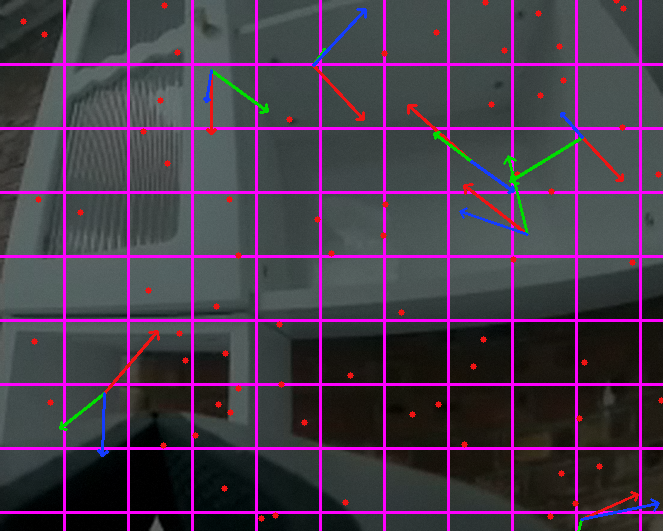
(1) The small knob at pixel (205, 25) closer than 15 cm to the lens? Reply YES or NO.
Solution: NO.
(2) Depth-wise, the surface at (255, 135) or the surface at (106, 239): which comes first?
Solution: The surface at (106, 239).
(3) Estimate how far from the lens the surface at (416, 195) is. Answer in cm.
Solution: 54.9 cm.
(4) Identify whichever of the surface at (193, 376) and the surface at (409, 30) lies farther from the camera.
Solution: The surface at (193, 376).
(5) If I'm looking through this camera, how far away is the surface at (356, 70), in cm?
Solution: 46.3 cm.
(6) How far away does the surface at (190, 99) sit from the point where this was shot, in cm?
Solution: 32.5 cm.
